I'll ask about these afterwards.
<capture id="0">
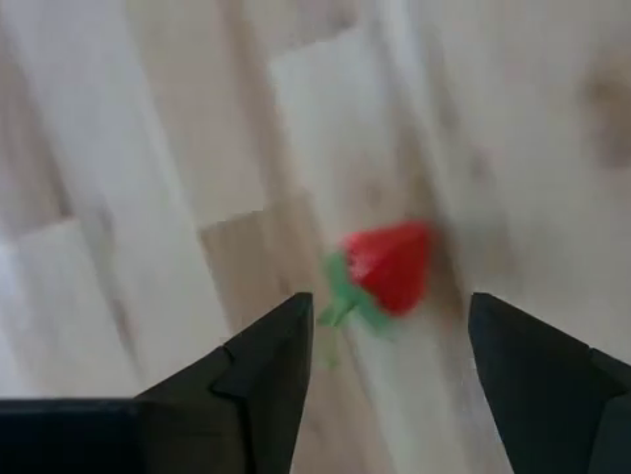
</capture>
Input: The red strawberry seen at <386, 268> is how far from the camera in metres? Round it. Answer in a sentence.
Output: The camera is separated from the red strawberry seen at <386, 268> by 0.14 m.
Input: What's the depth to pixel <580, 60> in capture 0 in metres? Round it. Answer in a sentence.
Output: As far as I can tell, pixel <580, 60> in capture 0 is 0.13 m from the camera.
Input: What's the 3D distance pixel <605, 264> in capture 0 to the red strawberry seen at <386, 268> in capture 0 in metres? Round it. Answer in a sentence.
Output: From pixel <605, 264> in capture 0 to the red strawberry seen at <386, 268> in capture 0 it is 0.08 m.
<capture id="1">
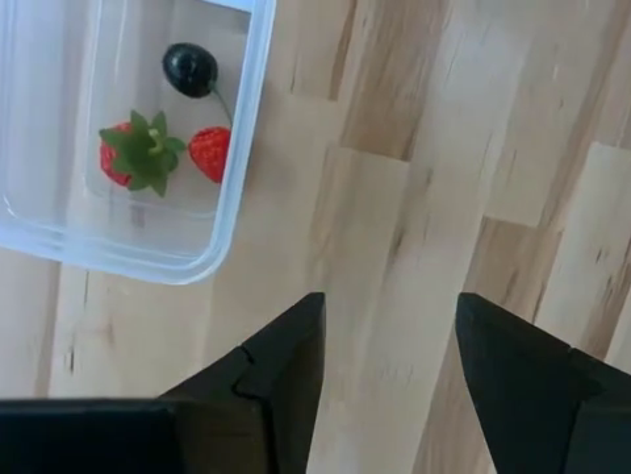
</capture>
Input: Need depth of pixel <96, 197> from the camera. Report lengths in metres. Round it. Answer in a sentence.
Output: Pixel <96, 197> has a depth from the camera of 0.24 m.
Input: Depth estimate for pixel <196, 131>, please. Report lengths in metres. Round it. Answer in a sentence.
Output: The depth of pixel <196, 131> is 0.23 m.
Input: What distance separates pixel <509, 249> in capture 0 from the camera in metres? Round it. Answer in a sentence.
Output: The picture puts pixel <509, 249> in capture 0 at a depth of 0.14 m.
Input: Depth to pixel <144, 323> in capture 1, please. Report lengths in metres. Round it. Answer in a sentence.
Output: The depth of pixel <144, 323> in capture 1 is 0.25 m.
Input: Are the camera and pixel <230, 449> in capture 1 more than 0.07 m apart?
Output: nope
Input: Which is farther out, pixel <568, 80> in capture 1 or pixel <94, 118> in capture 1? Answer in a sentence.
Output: Of pixel <568, 80> in capture 1 and pixel <94, 118> in capture 1, the one sitting further away is pixel <94, 118> in capture 1.
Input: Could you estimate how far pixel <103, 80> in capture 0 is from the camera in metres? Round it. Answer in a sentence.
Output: From the lens, pixel <103, 80> in capture 0 is about 0.16 m away.
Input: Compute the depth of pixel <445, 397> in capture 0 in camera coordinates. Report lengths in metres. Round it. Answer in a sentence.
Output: From where the picture was taken, pixel <445, 397> in capture 0 is about 0.15 m away.
